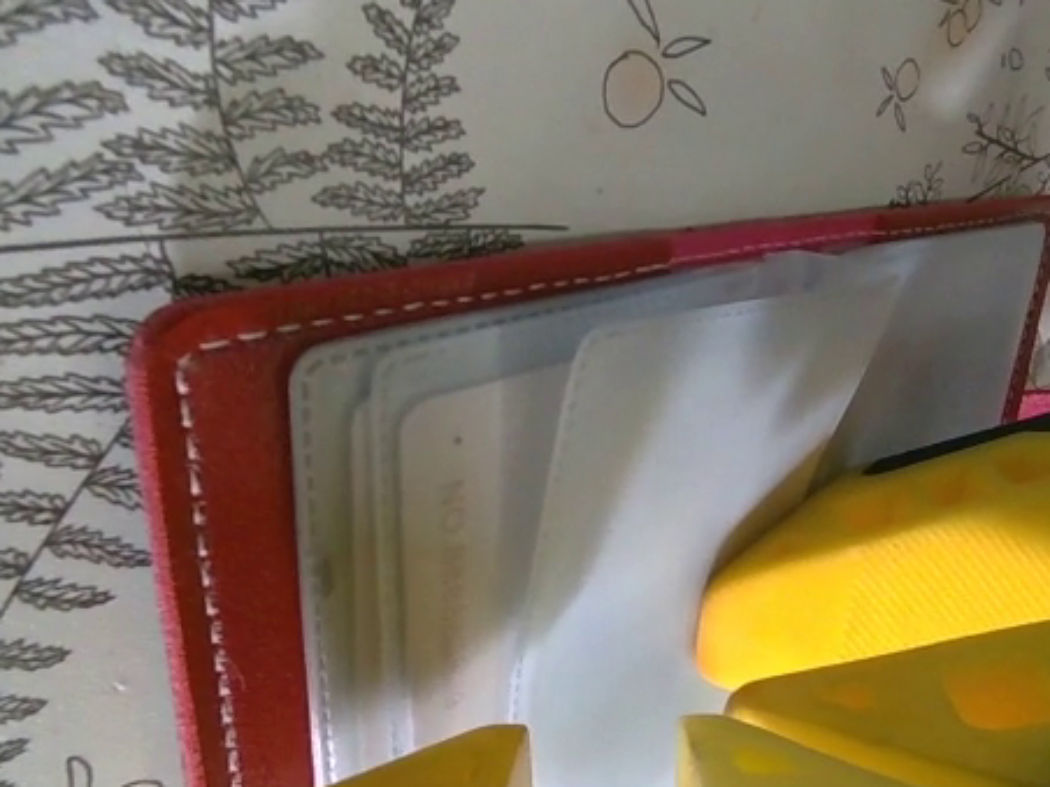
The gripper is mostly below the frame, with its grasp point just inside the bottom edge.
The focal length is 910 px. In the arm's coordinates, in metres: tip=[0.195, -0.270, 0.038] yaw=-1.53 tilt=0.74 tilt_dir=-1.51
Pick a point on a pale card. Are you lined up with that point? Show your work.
Pale card: pixel (447, 549)
Spot straight below the gripper: (501, 679)
Offset right in the image ≈ -0.005 m
Offset up in the image ≈ 0.020 m
Image right, in the arm's axes = (cos(yaw), sin(yaw)) = (cos(-1.53), sin(-1.53)) = (0.041, -0.999)
Image up, in the arm's axes = (-sin(yaw), cos(yaw)) = (0.999, 0.041)
Move = offset right × image right + offset up × image up = -0.005 × (0.041, -0.999) + 0.020 × (0.999, 0.041) = (0.020, 0.006) m
Goal = tip + move = (0.195, -0.270) + (0.020, 0.006) = (0.215, -0.264) m
Distance to move = √(0.020² + 0.006²) = 0.021 m
Lined up (within 0.02 m)? 0.021 ≥ 0.02, so no
